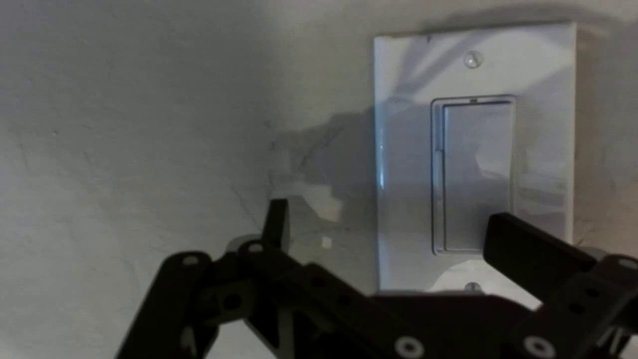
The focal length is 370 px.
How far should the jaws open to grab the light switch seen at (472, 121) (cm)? 3.1 centimetres.
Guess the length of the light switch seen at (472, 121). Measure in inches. 2.5 inches.
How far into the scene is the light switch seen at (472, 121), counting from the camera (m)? 0.149 metres.
